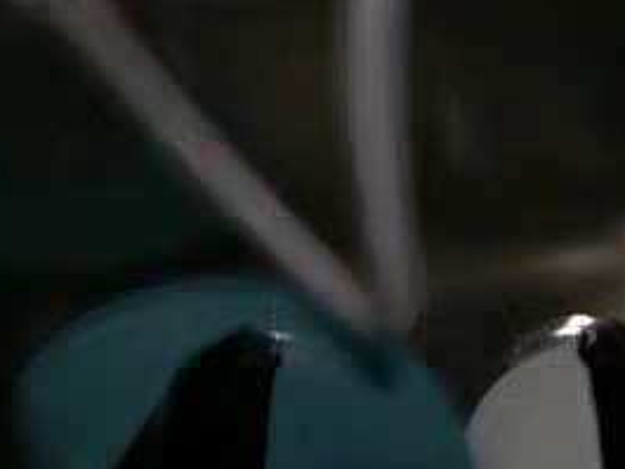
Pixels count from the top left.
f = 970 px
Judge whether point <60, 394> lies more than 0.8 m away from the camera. no
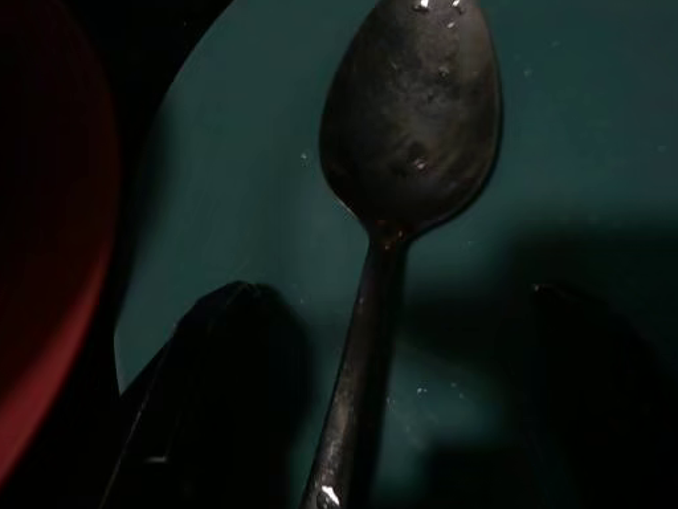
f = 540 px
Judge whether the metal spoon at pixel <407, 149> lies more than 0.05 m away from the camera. yes
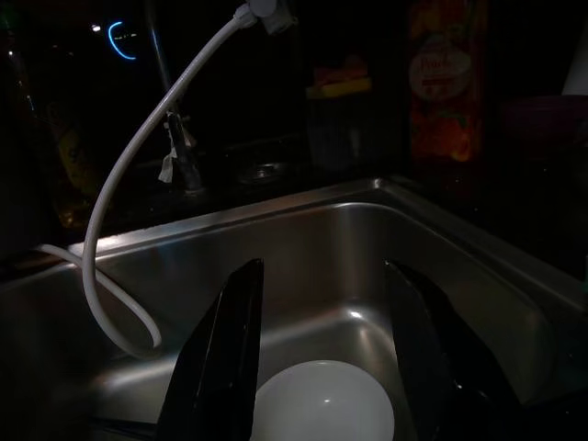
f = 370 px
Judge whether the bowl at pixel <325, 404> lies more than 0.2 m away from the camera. yes
